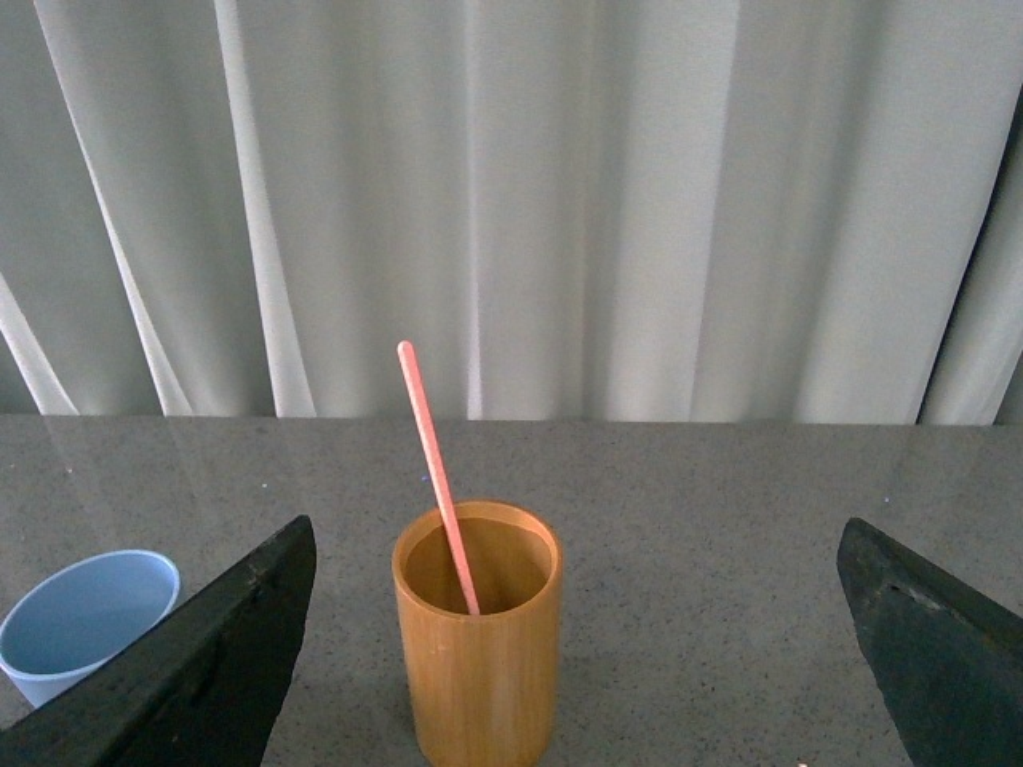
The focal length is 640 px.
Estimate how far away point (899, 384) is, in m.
0.62
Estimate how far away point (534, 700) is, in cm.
31.9
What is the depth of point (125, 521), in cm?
53.0
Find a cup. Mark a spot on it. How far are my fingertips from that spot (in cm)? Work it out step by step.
Where the fingertips would meet: at (562, 534), depth ≈ 10.0 cm
Cup: at (481, 670), depth ≈ 29.0 cm
Forward = object depth − fingertip depth = 29.0 − 10.0 = 19.0 cm
Right of the fingertips ≈ -2.2 cm
Down from the fingertips ≈ 10.5 cm
Distance = √(forward² + right² + down²) = √(19.0² + (-2.2)² + 10.5²) = 21.8 cm
